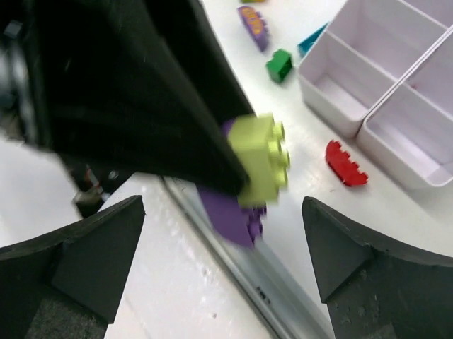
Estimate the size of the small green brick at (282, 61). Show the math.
Physical span: about 3.9 cm
Edge pixels: (270, 77), (289, 53)
Apparent span = sqrt((289 - 270)^2 + (77 - 53)^2) = 31 px
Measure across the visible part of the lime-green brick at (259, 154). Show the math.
Physical span: about 4.2 cm
Edge pixels: (253, 116), (267, 201)
Apparent span = sqrt((267 - 253)^2 + (201 - 116)^2) = 86 px
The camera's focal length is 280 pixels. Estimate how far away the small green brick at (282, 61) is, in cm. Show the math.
Depth = focal length * physical span / apparent span = 280 * 3.9 / 31 = 35.2 cm
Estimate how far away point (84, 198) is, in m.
0.461
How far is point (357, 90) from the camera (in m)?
0.335
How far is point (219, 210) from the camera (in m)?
0.142
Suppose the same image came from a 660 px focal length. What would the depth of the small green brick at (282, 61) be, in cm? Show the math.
Depth = focal length * physical span / apparent span = 660 * 3.9 / 31 = 83.0 cm
